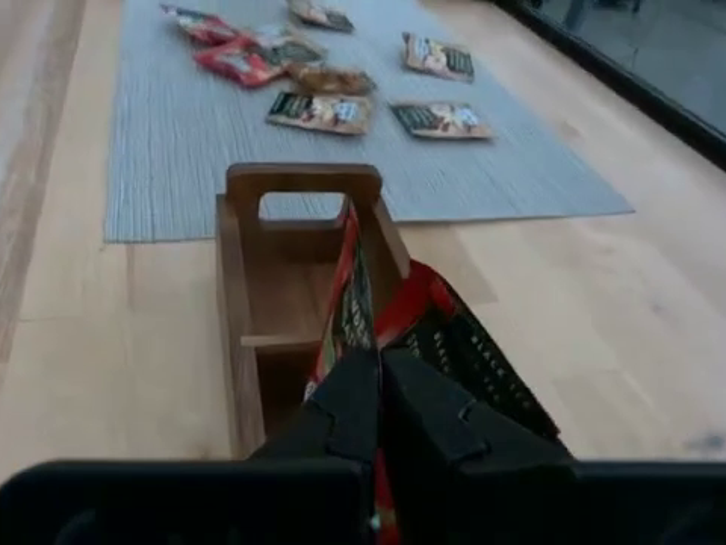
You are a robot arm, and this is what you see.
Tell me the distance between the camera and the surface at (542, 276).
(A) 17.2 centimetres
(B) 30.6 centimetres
(B) 30.6 centimetres
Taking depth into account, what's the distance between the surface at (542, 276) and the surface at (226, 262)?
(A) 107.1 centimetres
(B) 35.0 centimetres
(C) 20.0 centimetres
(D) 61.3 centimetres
(C) 20.0 centimetres
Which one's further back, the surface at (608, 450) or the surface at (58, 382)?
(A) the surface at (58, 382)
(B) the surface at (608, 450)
(B) the surface at (608, 450)
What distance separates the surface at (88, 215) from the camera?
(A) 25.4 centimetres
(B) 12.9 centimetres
(A) 25.4 centimetres
